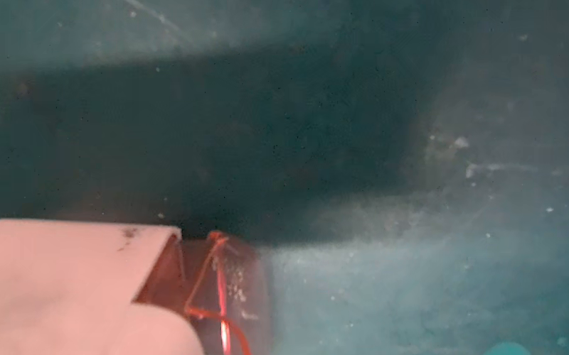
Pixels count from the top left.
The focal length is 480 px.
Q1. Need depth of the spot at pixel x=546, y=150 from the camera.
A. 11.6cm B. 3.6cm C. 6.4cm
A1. A. 11.6cm

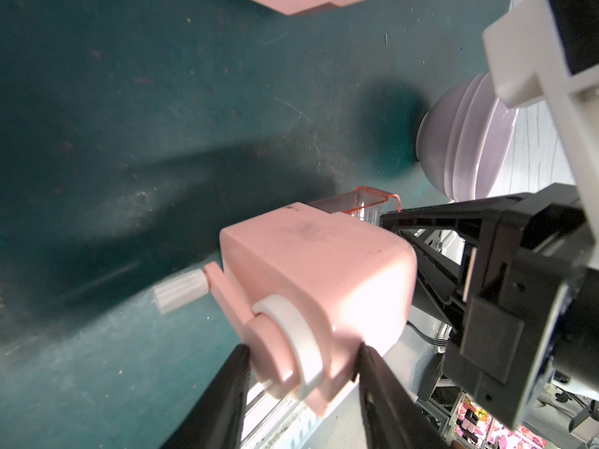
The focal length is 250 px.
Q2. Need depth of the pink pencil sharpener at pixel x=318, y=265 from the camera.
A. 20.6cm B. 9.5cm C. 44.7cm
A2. B. 9.5cm

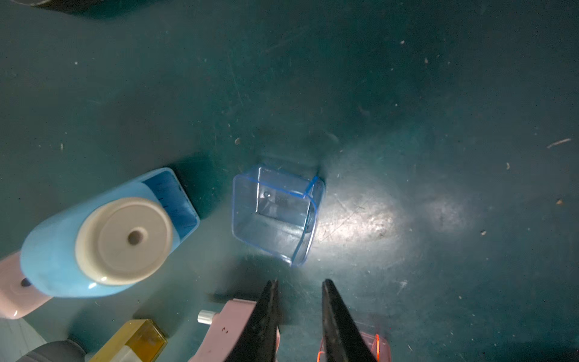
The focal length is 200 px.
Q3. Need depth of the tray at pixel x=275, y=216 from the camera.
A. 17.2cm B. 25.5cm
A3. A. 17.2cm

